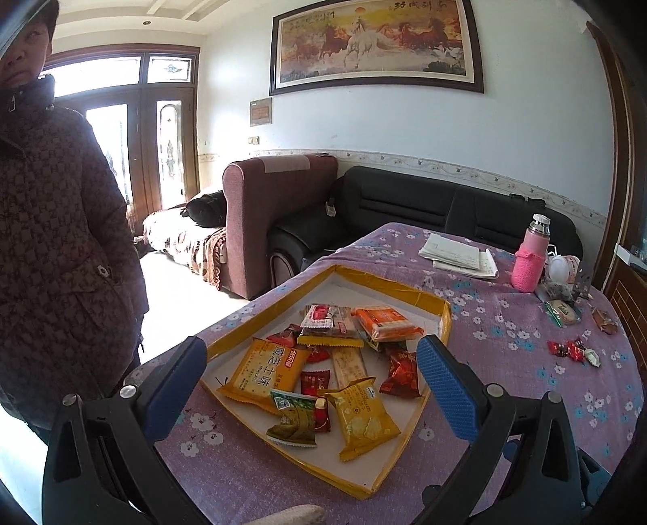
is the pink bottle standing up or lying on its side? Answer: it's standing upright on the table.
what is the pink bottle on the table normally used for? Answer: it's normally used for carrying and keeping a drink.
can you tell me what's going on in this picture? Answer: two gripper arms reach toward a yellow-rimmed tray of snack packets on a flowery purple tablecloth, in a living room with a black sofa and a person in a dark coat standing on the left.
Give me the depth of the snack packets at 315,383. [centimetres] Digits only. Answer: 26.7
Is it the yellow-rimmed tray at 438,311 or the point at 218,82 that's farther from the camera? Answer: point at 218,82
